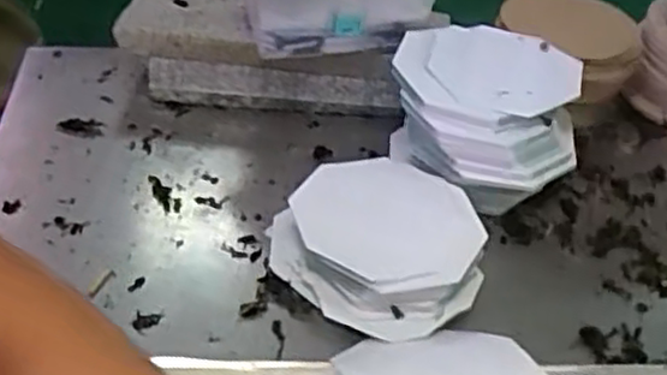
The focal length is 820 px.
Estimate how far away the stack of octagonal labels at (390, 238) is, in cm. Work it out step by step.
Opposite edges: (266, 234), (487, 234)
True span: about 18.4 cm
Span in pixels = 487 - 266 = 221 px
Depth = focal length * true span / span in pixels = 820 * 18.4 / 221 = 68.3 cm
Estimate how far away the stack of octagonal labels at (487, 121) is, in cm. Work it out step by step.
Opposite edges: (392, 74), (582, 74)
True span: about 18.0 cm
Span in pixels = 582 - 392 = 190 px
Depth = focal length * true span / span in pixels = 820 * 18.0 / 190 = 77.7 cm
